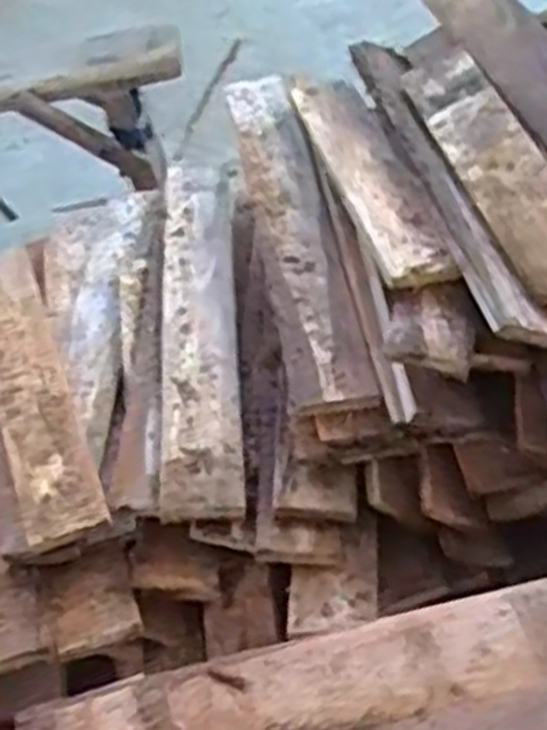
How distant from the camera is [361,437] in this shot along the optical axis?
33.65 inches

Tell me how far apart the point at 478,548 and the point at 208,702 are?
38.5cm

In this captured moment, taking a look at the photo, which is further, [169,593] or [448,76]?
[448,76]

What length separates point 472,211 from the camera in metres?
0.900

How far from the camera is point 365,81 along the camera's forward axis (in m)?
1.047

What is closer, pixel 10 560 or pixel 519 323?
pixel 519 323

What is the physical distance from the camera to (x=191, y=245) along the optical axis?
1.081 metres

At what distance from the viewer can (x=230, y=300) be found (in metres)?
1.032

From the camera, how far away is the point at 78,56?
182.7 cm

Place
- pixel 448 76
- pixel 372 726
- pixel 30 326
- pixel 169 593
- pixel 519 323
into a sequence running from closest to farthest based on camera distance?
pixel 372 726 → pixel 519 323 → pixel 169 593 → pixel 448 76 → pixel 30 326

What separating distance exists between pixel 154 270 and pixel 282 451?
0.293 meters

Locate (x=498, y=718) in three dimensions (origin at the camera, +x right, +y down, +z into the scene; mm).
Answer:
(132, 207, 578)

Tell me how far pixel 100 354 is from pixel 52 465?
161mm

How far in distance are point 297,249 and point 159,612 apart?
36.1 cm

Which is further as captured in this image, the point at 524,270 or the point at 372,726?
the point at 524,270

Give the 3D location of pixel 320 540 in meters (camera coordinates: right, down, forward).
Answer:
(0.039, 0.147, 0.844)

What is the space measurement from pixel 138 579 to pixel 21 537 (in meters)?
0.107

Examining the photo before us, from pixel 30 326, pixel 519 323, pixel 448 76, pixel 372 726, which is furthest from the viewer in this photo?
pixel 30 326

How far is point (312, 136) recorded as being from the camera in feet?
3.434

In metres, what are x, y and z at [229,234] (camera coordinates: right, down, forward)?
(-0.046, -0.134, 1.065)

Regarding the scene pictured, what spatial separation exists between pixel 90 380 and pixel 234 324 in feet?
0.508

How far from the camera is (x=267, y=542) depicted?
33.05 inches

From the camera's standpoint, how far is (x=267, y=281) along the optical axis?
0.973 metres
